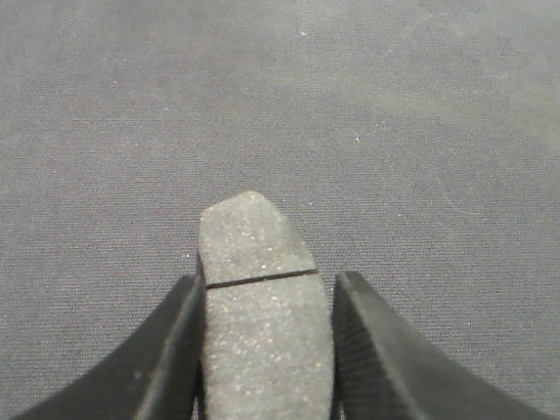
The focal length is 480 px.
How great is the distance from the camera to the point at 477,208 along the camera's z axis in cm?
36.2

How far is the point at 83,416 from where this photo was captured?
0.064m

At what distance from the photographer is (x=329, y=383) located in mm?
104

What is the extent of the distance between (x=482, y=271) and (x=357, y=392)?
257 mm

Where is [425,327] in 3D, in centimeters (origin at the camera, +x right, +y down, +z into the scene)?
(8.4, 6.8, 28.6)

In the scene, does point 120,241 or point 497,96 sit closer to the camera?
point 120,241

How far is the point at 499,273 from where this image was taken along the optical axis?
1.081 feet

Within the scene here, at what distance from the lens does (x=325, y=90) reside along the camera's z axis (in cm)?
42.5

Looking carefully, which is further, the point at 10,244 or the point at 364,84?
the point at 364,84

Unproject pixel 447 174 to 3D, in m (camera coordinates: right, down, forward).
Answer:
(0.129, -0.028, 0.377)

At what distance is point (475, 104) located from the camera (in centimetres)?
42.8

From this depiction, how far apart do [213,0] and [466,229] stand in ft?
1.105

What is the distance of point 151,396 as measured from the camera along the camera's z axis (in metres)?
0.071

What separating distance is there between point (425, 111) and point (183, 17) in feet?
0.831

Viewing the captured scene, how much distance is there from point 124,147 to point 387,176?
0.205 m

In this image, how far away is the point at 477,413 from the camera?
6.7 cm

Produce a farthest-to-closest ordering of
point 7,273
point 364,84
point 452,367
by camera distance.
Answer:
point 364,84, point 7,273, point 452,367

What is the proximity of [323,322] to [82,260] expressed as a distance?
249 millimetres

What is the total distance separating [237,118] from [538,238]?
0.796ft

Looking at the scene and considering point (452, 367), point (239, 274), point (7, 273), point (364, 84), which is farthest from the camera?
point (364, 84)

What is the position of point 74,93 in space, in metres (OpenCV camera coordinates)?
(-0.174, -0.099, 0.404)

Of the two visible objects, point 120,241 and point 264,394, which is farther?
point 120,241

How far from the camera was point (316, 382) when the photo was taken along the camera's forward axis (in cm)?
10.2
